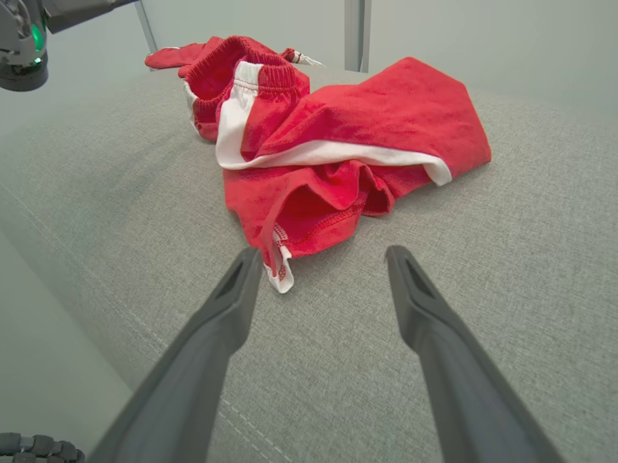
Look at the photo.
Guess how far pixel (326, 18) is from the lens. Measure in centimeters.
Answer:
I'd estimate 76.5 cm.
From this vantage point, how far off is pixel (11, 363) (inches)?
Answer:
About 21.2 in.
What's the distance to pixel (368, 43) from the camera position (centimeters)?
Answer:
74.9 cm, roughly.
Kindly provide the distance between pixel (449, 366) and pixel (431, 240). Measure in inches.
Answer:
About 5.4 in apart.
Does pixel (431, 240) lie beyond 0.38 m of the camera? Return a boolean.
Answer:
false
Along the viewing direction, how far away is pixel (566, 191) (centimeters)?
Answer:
21.1 cm or so.
